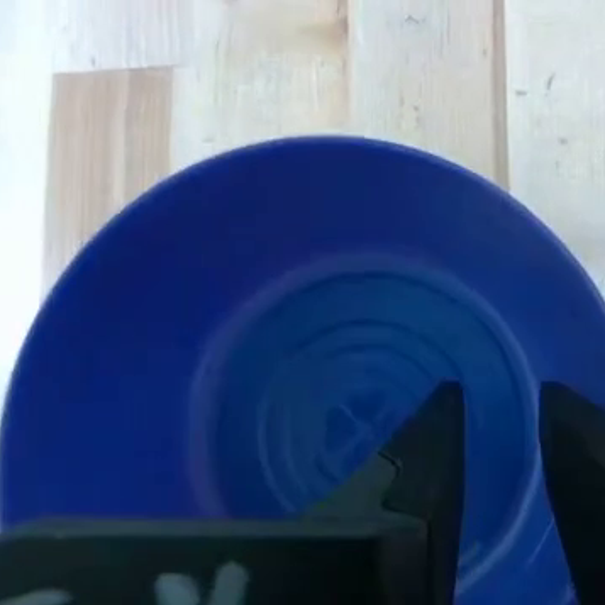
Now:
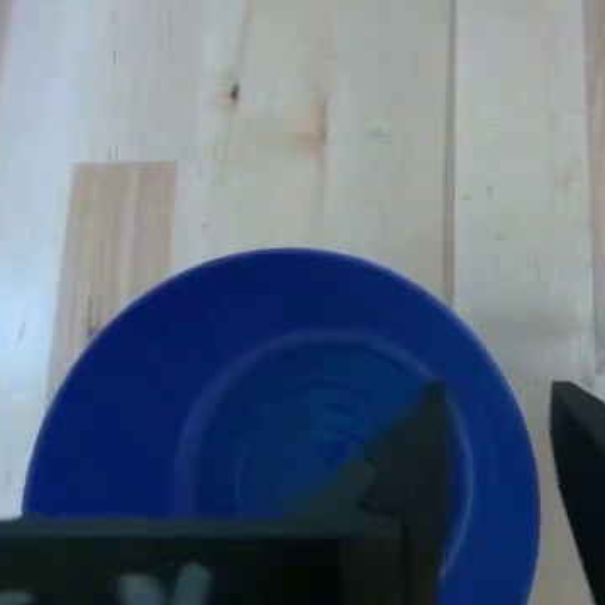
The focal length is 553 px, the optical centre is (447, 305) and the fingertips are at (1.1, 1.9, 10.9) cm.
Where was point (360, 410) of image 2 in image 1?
[404, 349]
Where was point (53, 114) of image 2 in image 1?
[24, 16]
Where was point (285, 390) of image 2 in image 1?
[312, 327]
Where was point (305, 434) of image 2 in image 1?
[339, 381]
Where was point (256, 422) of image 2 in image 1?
[279, 368]
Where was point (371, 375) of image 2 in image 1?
[418, 305]
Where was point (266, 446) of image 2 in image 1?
[292, 396]
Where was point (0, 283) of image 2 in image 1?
out of view
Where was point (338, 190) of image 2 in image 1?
[365, 90]
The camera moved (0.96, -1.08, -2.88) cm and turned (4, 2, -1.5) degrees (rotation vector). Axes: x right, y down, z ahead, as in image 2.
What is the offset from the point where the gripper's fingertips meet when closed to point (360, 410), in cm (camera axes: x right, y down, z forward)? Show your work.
Match in image 1: (404, 349)
Lens distortion: small
Without the rotation = (404, 349) rotated by (-4, -2, 1.5) degrees = (382, 387)
Parallax in y = 387 − 410 = -23 px
Pixels from centre = 387 − 305 = 82 px
Depth = (focal length × move down − pixels from centre × move ahead) ÷ parallax = (553 × (-1.08) − 82 × (-2.88)) ÷ (-23) = (-597.24 − (-236.16)) ÷ (-23) = -361.08 ÷ (-23) = 15.7 cm
Right of the camera = (x − centre x) × depth ÷ focal length = (360 − 447) × 15.7 ÷ 553 = -2.5 cm
Down from the camera = (y − centre y) × depth ÷ focal length = (410 − 305) × 15.7 ÷ 553 = 3.0 cm
From the fingertips = (right, down, depth) − fingertips = (-2.5, 3.0, 15.7) − (1.1, 1.9, 10.9) = (-3.6, 1.1, 4.8) cm
If I closed now, would that point be between the fingertips? no
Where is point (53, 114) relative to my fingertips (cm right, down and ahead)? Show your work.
Match in image 1: (24, 16)
Lens distortion: small
Without the rotation = (24, 16) rotated by (-4, -2, 1.5) degrees = (15, 46)
Parallax in y = 46 − 114 = -68 px
Pixels from centre = 46 − 305 = -259 px
Depth = (focal length × move down − pixels from centre × move ahead) ÷ parallax = (553 × (-1.08) − (-259) × (-2.88)) ÷ (-68) = (-597.24 − 745.92) ÷ (-68) = -1343.16 ÷ (-68) = 19.8 cm
Right of the camera ≈ -14.3 cm
Down from the camera ≈ -6.9 cm
From the fingertips = (right, down, depth) − fingertips = (-14.3, -6.9, 19.8) − (1.1, 1.9, 10.9) = (-15.4, -8.8, 8.9) cm
If I closed now, would that point be between the fingertips? no
